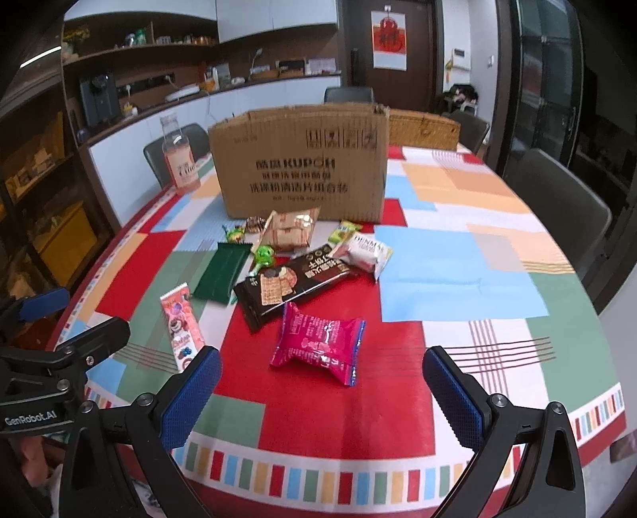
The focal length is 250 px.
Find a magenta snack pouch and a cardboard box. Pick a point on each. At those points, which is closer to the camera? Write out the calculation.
Magenta snack pouch: at (321, 342), depth ≈ 18.4 cm
Cardboard box: at (288, 159), depth ≈ 28.0 cm
Depths: 18.4 < 28.0
Closer: magenta snack pouch
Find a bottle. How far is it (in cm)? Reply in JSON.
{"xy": [178, 153], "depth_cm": 40.9}
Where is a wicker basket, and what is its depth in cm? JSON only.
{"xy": [410, 128], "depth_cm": 56.0}
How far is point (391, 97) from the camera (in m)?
1.95
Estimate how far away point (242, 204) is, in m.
0.34
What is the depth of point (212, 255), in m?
0.31
